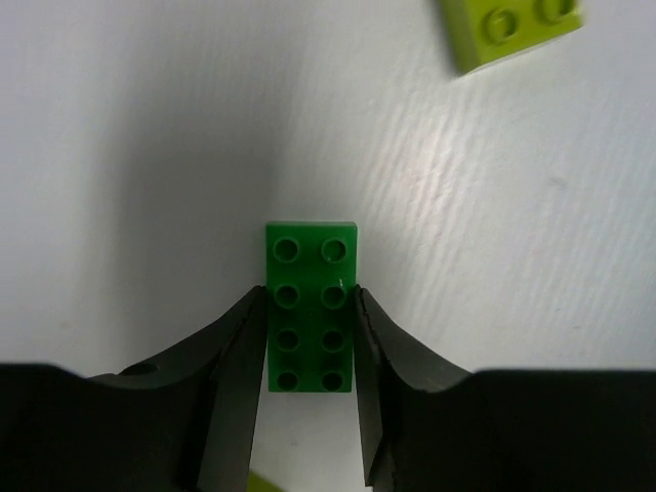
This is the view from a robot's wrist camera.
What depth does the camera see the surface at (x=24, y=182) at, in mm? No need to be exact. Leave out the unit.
141
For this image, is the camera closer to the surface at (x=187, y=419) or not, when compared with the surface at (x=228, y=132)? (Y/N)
Y.
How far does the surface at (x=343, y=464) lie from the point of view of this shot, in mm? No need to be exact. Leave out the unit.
169
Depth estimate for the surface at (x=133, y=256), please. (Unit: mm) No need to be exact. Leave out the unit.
148
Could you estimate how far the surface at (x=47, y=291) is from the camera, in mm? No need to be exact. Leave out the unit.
151
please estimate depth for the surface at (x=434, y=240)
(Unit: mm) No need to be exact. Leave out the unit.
147
